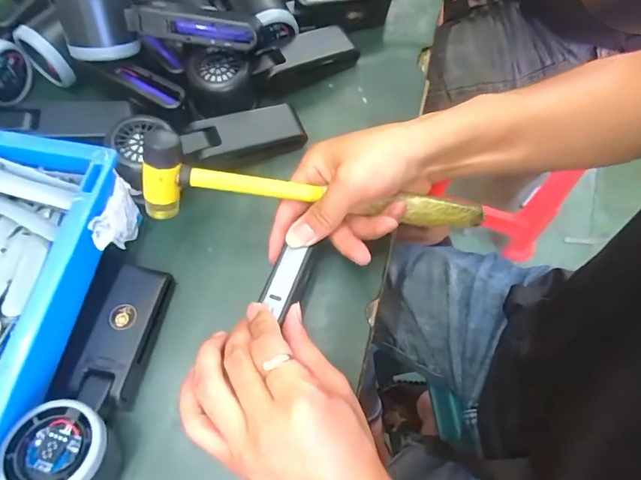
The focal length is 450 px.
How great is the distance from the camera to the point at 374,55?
0.47m

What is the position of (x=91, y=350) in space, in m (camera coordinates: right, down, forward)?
(-0.162, 0.078, 0.318)

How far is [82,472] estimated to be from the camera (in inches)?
10.37

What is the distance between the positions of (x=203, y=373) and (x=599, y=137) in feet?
1.12

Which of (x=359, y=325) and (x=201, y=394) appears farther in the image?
(x=359, y=325)

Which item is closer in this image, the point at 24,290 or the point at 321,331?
the point at 24,290

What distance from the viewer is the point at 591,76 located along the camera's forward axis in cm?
35.6

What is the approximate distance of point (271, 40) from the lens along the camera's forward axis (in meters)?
0.43

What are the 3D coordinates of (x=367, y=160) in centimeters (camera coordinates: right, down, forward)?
(3.3, -5.6, 31.7)

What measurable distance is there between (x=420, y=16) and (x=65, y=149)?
0.39 m

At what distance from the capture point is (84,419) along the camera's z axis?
0.28m

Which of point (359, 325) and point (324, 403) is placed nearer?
point (324, 403)

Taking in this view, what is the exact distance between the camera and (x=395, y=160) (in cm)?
31.5

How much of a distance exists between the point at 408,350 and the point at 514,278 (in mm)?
164

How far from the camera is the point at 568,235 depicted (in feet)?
3.97

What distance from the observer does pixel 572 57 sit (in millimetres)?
658

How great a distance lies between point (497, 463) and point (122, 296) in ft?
1.23

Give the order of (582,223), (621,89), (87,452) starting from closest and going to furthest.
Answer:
(87,452) → (621,89) → (582,223)

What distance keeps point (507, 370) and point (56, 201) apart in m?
0.45

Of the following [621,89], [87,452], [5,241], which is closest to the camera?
[87,452]

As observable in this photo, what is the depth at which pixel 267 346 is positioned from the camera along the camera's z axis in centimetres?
26.6

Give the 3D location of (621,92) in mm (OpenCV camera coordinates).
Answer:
(234, -115, 350)

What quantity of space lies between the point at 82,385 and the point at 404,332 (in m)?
0.39
